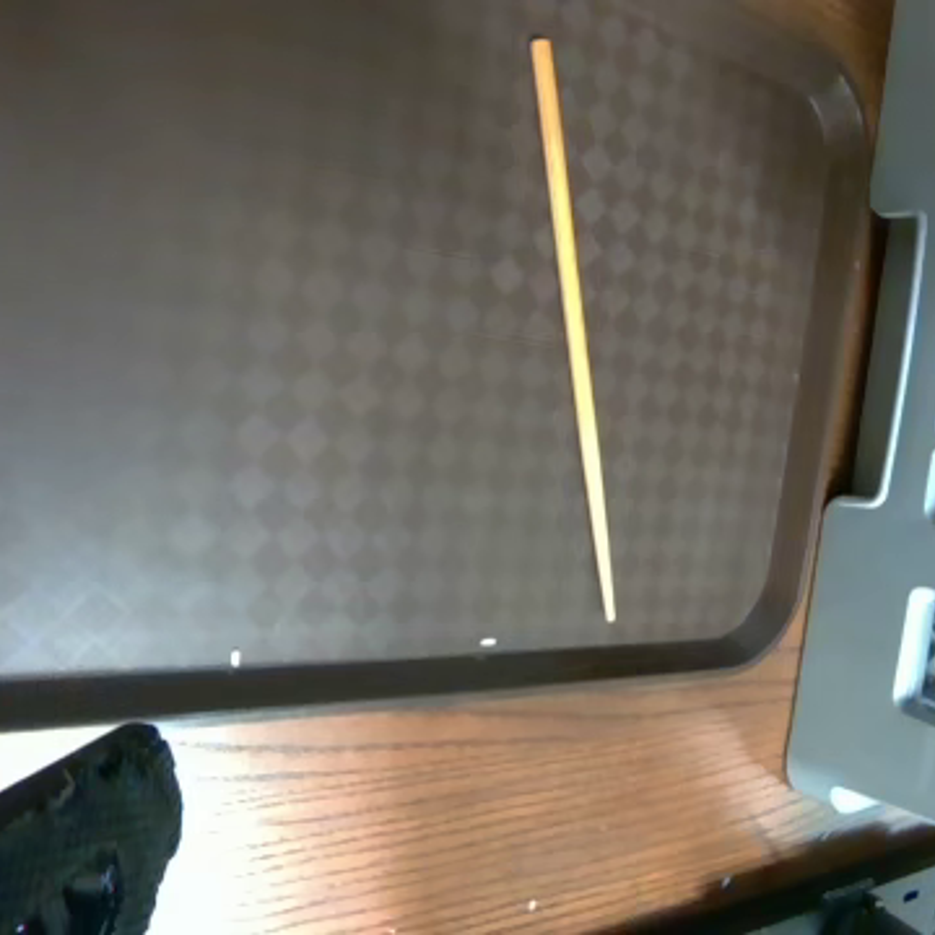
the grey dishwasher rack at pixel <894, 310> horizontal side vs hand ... right
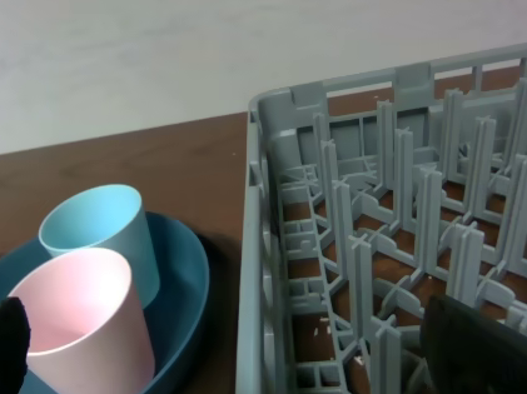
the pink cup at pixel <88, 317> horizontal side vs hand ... left
